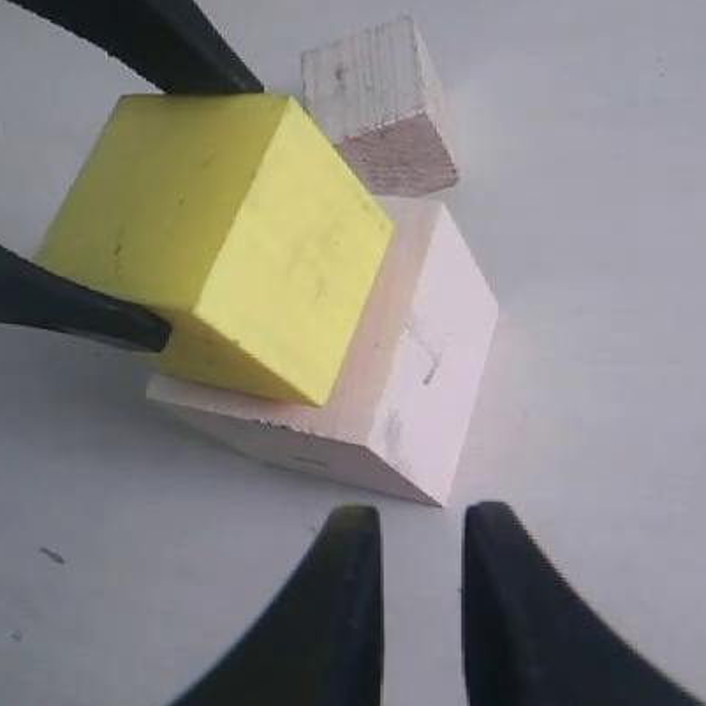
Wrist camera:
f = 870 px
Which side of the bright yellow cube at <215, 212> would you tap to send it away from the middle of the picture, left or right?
right
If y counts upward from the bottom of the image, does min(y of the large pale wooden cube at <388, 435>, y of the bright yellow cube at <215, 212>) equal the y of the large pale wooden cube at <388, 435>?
yes
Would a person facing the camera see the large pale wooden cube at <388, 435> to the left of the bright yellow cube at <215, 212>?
yes
